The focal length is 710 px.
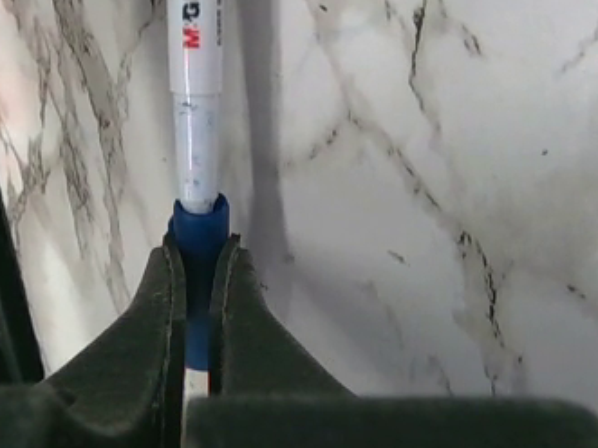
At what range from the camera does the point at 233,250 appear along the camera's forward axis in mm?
135

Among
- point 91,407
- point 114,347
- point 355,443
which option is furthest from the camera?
point 114,347

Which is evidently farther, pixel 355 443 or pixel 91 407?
pixel 91 407

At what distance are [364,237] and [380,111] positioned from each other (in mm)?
26

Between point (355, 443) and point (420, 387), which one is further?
point (420, 387)

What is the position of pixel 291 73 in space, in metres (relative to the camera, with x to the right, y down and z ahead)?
(-0.002, -0.029, 0.137)

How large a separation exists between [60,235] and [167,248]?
4.40 inches

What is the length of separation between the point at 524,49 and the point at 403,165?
30mm

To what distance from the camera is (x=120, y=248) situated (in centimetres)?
20.6

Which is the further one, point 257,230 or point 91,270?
point 91,270

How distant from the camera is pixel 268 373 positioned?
0.083 metres

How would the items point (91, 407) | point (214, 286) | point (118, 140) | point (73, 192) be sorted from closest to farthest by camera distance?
point (91, 407)
point (214, 286)
point (118, 140)
point (73, 192)

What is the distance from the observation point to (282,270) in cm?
15.8

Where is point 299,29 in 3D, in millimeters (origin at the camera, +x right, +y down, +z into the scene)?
(0, -37, 132)

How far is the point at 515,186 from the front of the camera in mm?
113

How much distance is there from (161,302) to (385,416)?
77 mm

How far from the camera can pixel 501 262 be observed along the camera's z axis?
0.390ft

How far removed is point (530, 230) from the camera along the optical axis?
113 mm

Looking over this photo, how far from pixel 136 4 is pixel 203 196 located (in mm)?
59

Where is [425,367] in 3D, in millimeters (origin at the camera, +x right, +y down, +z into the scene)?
(23, 27, 138)

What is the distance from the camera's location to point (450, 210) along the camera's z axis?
12.2cm

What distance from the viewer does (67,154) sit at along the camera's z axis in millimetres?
211

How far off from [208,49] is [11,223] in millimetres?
164
